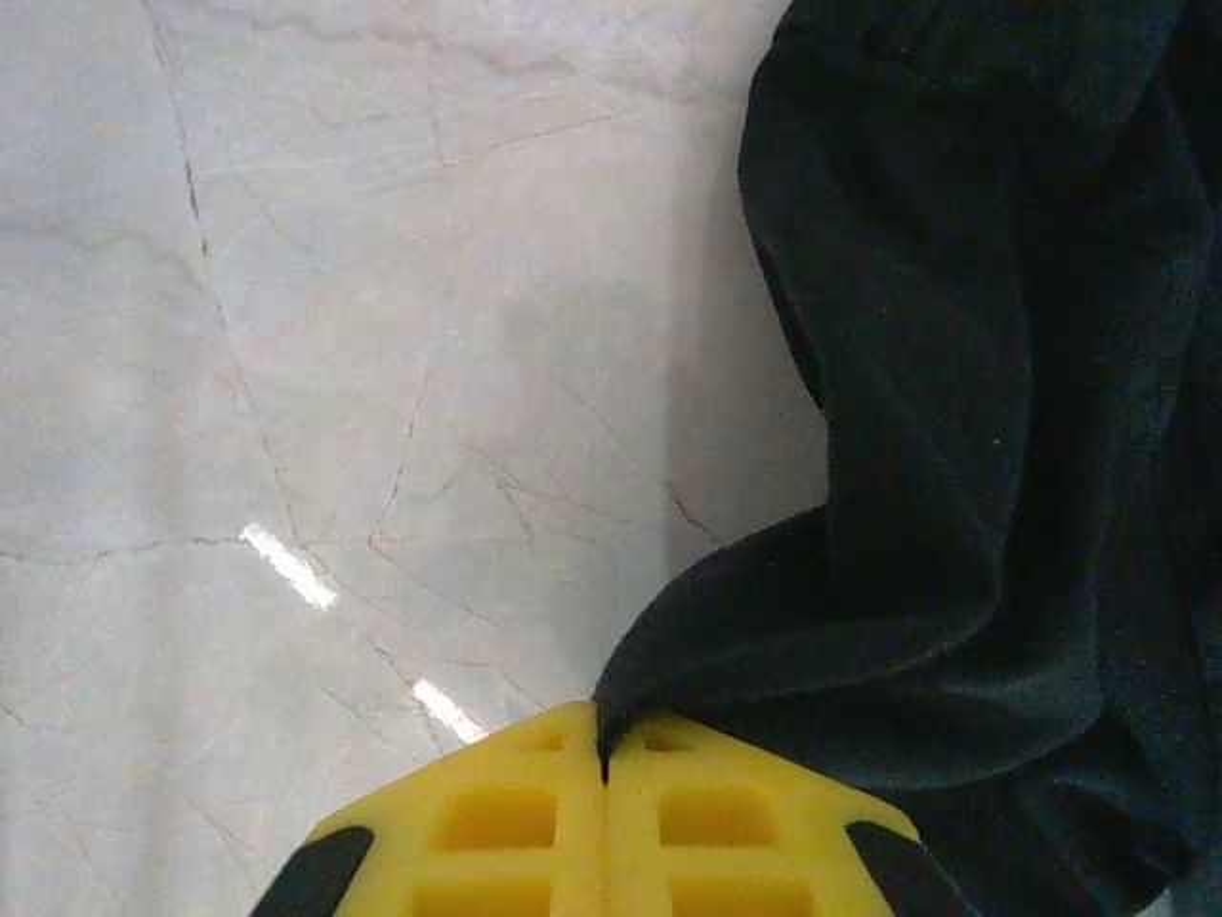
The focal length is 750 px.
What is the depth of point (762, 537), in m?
0.15
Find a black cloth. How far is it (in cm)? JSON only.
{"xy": [1041, 705], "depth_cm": 13.9}
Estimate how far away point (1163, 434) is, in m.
0.15
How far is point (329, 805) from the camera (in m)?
0.17
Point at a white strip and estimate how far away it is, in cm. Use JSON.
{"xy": [294, 572], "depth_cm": 15.7}
